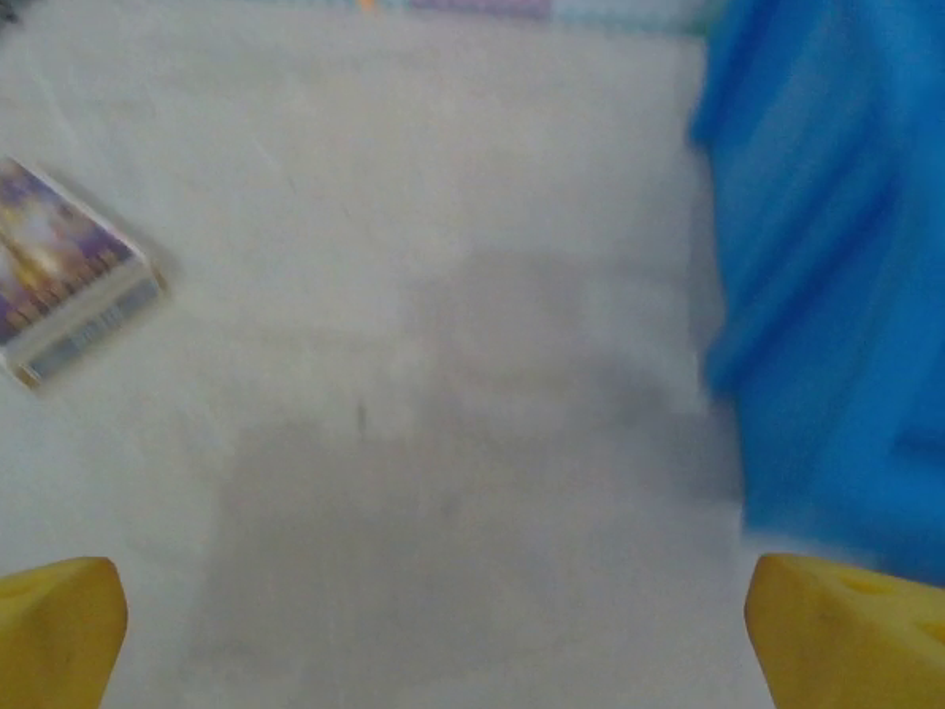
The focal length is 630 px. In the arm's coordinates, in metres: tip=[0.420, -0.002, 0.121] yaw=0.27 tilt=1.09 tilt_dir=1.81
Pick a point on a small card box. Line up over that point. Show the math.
Small card box: pixel (42, 265)
Where the gripper would land: (412, 688)
Gap right in the picture ≈ -0.132 m
Gap up in the picture ≈ 0.130 m
Picture right, in the arm's axes = (cos(yaw), sin(yaw)) = (cos(0.27), sin(0.27)) = (0.964, 0.267)
Picture up, in the arm's axes = (-sin(yaw), cos(yaw)) = (-0.267, 0.964)
Move = gap right × picture right + gap up × picture up = -0.132 × (0.964, 0.267) + 0.130 × (-0.267, 0.964) = (-0.162, 0.090) m
Goal = tip + move = (0.420, -0.002) + (-0.162, 0.090) = (0.258, 0.088) m
Distance to move = √((-0.162)² + 0.090²) = 0.185 m
Already lined up (within 0.02 m)? 0.185 ≥ 0.02, so no
